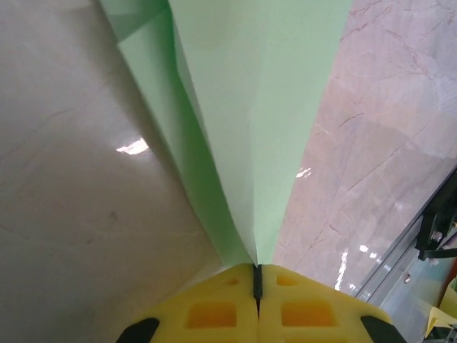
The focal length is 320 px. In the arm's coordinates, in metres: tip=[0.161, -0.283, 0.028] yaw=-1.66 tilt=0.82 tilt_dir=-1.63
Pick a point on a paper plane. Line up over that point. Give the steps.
Paper plane: pixel (260, 88)
Where the gripper would land: (230, 263)
Gap right in the picture: about 0.014 m
Gap up in the picture: about 0.053 m
Picture right, in the arm's axes = (cos(yaw), sin(yaw)) = (cos(-1.66), sin(-1.66)) = (-0.089, -0.996)
Picture up, in the arm's axes = (-sin(yaw), cos(yaw)) = (0.996, -0.089)
Move = gap right * picture right + gap up * picture up = 0.014 * (-0.089, -0.996) + 0.053 * (0.996, -0.089) = (0.052, -0.019) m
Target = tip + move = (0.161, -0.283) + (0.052, -0.019) = (0.213, -0.302) m
Distance to move = sqrt(0.052^2 + (-0.019)^2) = 0.055 m
Lined up to begin with (within 0.02 m)? 0.055 >= 0.02, so no
